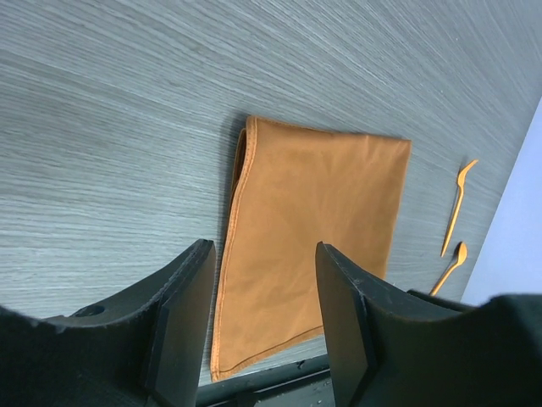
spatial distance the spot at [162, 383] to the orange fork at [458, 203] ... 59.0 cm
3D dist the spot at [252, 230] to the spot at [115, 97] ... 15.0 cm
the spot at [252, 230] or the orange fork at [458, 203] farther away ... the orange fork at [458, 203]
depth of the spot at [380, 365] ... 6.3 cm
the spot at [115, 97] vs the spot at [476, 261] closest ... the spot at [115, 97]
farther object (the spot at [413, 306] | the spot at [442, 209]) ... the spot at [442, 209]
